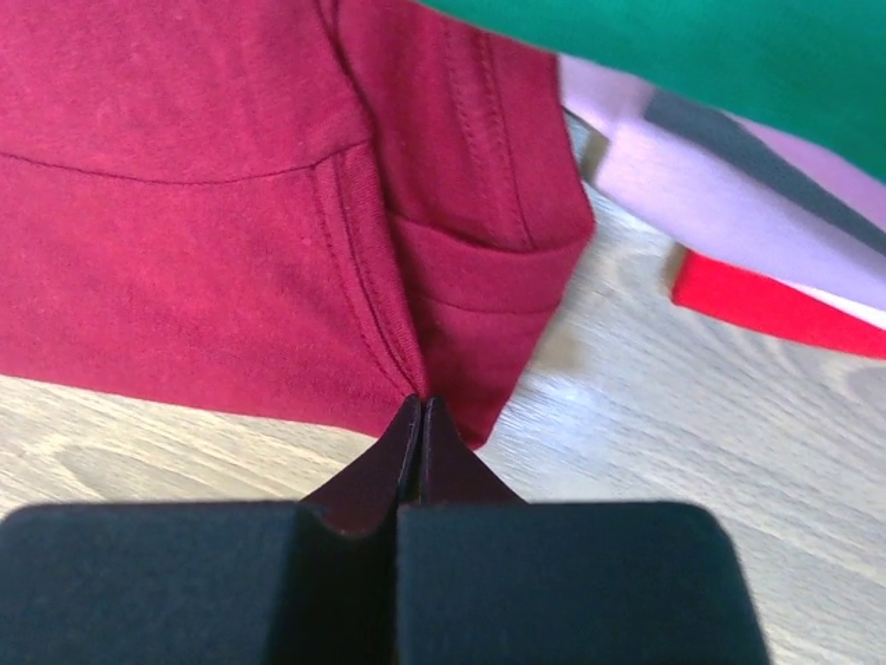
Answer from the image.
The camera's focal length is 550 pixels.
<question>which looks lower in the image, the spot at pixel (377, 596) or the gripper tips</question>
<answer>the spot at pixel (377, 596)</answer>
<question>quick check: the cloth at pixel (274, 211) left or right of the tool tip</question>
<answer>left</answer>
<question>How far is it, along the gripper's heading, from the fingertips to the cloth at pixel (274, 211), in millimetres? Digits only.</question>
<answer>40</answer>
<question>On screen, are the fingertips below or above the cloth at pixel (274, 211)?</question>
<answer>below</answer>
